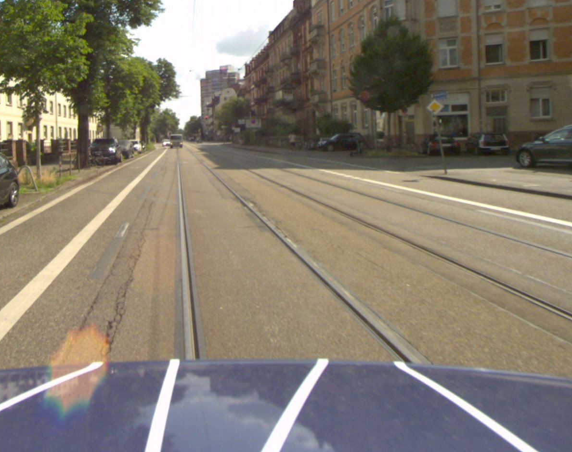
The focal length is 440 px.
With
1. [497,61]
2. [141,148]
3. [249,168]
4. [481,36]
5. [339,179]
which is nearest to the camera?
[339,179]

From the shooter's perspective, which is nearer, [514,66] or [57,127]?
[514,66]

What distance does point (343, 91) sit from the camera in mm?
46058

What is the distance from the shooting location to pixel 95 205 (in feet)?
34.8

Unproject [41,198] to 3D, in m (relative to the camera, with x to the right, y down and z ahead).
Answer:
(-7.16, -0.67, 11.73)

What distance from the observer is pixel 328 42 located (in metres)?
48.2

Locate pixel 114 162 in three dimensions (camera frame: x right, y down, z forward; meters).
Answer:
(-10.63, -3.73, 25.62)

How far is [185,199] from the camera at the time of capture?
11.6 metres

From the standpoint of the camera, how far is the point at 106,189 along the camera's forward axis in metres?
13.9

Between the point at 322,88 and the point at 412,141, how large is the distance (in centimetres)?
2158

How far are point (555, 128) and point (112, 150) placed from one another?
30.2 metres

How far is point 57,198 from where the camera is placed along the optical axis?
12.1 meters

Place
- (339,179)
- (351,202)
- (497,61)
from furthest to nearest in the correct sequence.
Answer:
(497,61) > (339,179) > (351,202)

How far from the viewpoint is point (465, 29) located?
1338 inches

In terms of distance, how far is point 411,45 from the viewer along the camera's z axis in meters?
28.7

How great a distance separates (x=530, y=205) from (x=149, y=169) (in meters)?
16.2

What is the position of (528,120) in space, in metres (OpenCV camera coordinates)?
(16.30, -7.74, 34.99)

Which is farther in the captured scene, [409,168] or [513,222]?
[409,168]

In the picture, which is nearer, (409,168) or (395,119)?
(409,168)

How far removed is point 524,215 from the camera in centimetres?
996

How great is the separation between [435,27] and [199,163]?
2123 centimetres

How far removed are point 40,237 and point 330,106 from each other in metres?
45.6

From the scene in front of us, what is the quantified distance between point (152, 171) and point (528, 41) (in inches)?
1120
